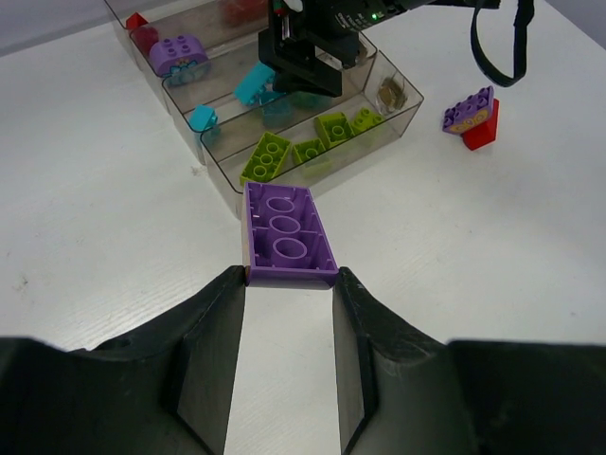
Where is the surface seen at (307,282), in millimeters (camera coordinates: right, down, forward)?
(3, 17, 130)

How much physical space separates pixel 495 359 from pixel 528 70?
619mm

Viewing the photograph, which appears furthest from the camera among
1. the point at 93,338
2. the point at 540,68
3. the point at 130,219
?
the point at 540,68

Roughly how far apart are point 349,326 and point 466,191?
385 mm

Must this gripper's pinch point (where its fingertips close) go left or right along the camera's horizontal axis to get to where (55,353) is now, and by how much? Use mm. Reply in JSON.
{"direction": "left", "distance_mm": 21}

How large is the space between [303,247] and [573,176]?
1.517 ft

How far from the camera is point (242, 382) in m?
0.324

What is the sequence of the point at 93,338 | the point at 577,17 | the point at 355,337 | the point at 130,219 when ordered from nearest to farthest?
1. the point at 355,337
2. the point at 93,338
3. the point at 130,219
4. the point at 577,17

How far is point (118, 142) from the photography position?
1.335 feet

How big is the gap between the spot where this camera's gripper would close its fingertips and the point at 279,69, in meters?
0.215

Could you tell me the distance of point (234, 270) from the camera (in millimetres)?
136

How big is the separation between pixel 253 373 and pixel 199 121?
0.840ft

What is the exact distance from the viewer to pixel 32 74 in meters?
0.433

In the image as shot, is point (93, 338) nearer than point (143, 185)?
Yes

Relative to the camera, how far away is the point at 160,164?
401 millimetres

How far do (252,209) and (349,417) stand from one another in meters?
0.090

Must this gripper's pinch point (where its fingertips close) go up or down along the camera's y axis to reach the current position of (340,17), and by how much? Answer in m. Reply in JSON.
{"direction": "up", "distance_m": 0.174}

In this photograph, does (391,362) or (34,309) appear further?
(34,309)

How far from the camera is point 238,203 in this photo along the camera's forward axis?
0.355 meters

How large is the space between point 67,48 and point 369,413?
0.553 m

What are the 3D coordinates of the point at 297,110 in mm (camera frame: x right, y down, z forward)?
(-2, -137, 413)

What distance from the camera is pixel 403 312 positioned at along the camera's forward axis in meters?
0.362

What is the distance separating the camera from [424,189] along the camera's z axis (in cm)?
42.1

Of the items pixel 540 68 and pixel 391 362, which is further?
pixel 540 68

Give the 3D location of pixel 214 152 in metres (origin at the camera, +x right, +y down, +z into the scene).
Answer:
(-0.088, -0.085, 0.386)

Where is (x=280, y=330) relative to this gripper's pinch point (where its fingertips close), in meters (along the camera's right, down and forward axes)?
(-0.012, 0.073, 0.195)

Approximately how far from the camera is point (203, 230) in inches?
14.79
